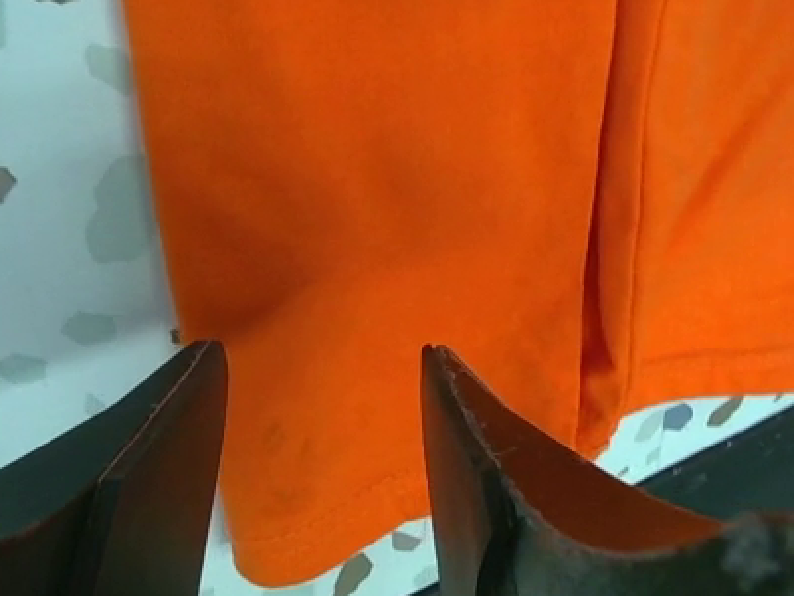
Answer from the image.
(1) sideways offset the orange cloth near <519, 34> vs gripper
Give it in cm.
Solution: right by 4.3 cm
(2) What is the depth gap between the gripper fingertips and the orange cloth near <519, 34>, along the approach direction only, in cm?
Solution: 6.2 cm
